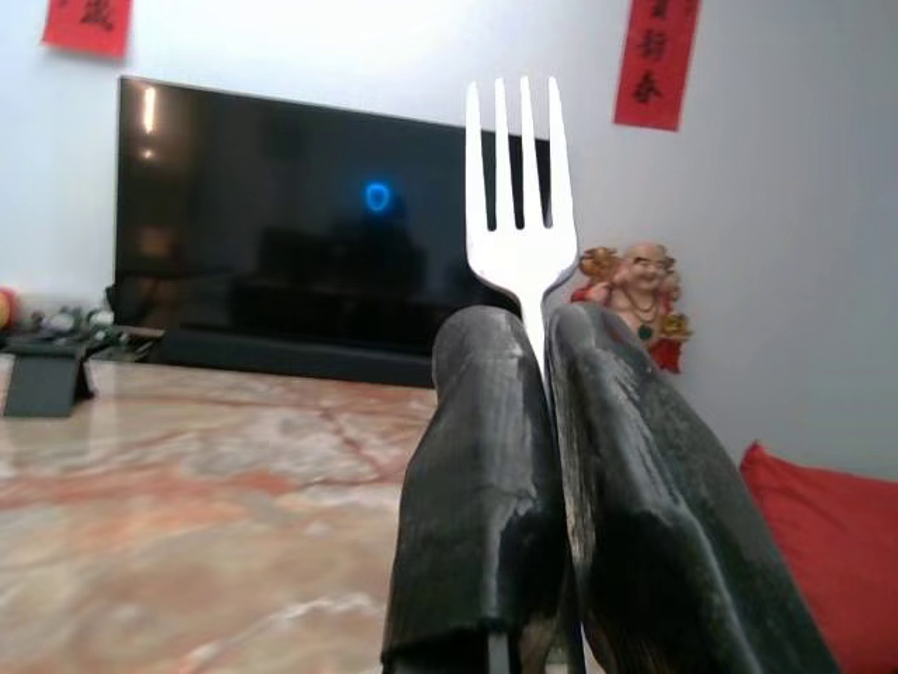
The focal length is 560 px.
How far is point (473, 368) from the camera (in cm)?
7.7
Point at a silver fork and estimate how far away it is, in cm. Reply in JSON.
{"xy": [525, 260], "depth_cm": 11.7}
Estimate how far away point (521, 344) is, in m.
0.085
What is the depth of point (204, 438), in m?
0.590
